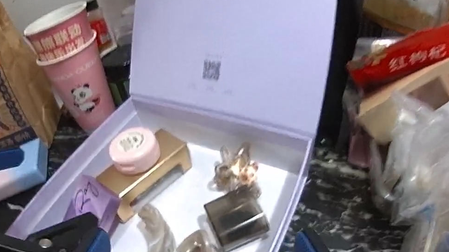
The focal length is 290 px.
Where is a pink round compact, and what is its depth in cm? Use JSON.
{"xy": [134, 153], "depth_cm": 26.3}
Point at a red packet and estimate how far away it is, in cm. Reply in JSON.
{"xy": [427, 47], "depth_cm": 18.6}
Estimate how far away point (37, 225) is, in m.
0.257
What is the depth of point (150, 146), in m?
0.269
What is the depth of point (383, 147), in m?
0.251
